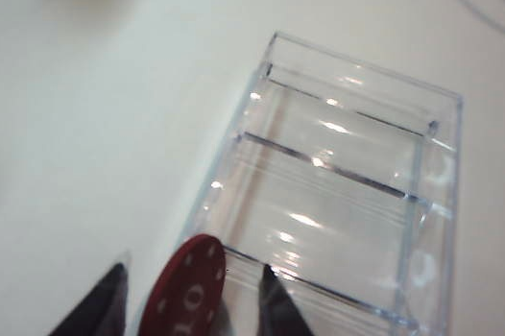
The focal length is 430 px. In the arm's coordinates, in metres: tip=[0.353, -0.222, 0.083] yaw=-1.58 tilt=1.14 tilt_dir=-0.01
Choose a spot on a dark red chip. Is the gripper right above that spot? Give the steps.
Dark red chip: at (186, 292)
Going straight down, the gripper lands at: (195, 302)
Offset right in the image: about -0.003 m
Offset up in the image: about 0.002 m
Image right, in the arm's axes = (cos(yaw), sin(yaw)) = (cos(-1.58), sin(-1.58)) = (-0.009, -1.000)
Image up, in the arm's axes = (-sin(yaw), cos(yaw)) = (1.000, -0.009)
Move = offset right * image right + offset up * image up = -0.003 * (-0.009, -1.000) + 0.002 * (1.000, -0.009) = (0.002, 0.003) m
Target = tip + move = (0.353, -0.222) + (0.002, 0.003) = (0.355, -0.219) m
Length of the move = sqrt(0.002^2 + 0.003^2) = 0.004 m
Lined up (within 0.02 m)? 0.004 < 0.02, so yes
